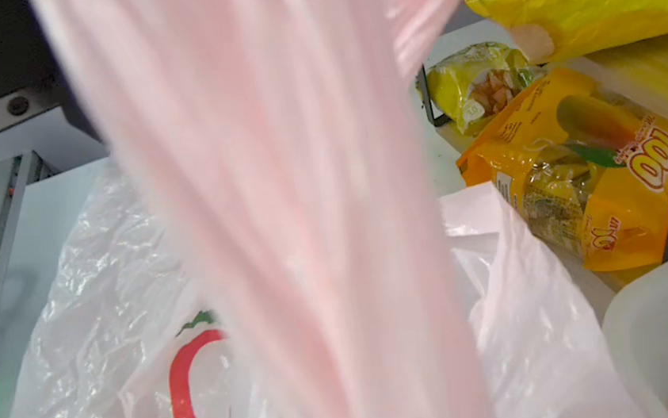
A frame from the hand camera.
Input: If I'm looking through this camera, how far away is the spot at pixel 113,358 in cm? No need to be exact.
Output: Estimated at 22 cm.
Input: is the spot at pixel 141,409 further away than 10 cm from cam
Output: yes
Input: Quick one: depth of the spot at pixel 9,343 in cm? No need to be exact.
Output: 52 cm from the camera.
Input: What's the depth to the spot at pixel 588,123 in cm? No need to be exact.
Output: About 37 cm from the camera.
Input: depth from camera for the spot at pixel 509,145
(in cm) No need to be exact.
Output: Somewhere near 40 cm.
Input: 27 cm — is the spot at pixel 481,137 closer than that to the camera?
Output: no
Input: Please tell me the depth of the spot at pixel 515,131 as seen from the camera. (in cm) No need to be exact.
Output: Looks like 41 cm.
